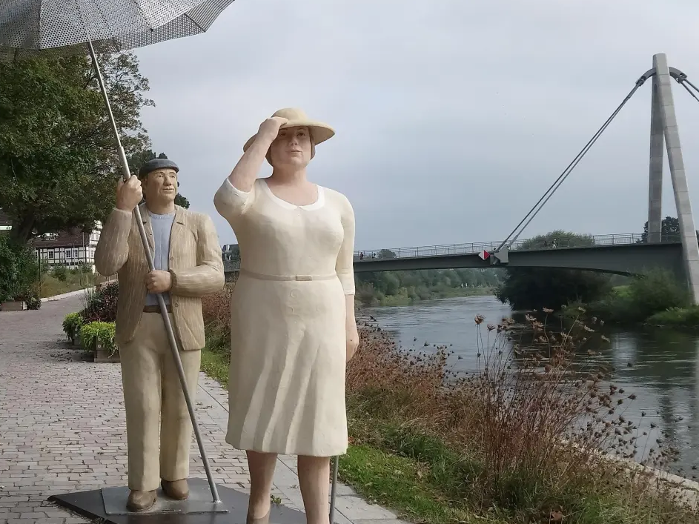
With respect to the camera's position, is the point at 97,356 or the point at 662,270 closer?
the point at 97,356

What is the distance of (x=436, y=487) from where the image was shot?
582cm

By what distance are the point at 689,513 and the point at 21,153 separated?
1737cm

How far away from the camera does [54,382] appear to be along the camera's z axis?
36.4 feet

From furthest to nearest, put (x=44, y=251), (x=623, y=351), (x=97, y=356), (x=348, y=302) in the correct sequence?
(x=44, y=251)
(x=623, y=351)
(x=97, y=356)
(x=348, y=302)

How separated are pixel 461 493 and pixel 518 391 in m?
0.85

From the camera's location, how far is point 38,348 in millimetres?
15725

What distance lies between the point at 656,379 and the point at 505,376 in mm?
14433

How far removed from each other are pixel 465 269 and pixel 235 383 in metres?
41.2

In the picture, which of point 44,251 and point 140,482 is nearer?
point 140,482

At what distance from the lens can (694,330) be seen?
113 ft

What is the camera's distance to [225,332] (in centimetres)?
1546

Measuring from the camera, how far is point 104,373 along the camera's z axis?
1214cm

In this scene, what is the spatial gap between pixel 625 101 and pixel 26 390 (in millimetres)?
40030

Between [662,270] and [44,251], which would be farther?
[44,251]

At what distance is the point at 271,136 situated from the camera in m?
3.97

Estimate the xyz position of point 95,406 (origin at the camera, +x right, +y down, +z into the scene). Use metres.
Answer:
(-2.44, 1.39, 9.07)

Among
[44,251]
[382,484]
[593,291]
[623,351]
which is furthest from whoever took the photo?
[44,251]

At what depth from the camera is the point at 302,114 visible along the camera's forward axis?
408 centimetres

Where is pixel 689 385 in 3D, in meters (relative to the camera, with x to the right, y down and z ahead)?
(6.69, 2.44, 19.26)

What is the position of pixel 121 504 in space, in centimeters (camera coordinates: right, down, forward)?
(-118, 125, 489)

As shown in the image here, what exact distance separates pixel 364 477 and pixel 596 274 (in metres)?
47.0

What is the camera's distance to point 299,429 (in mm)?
3982
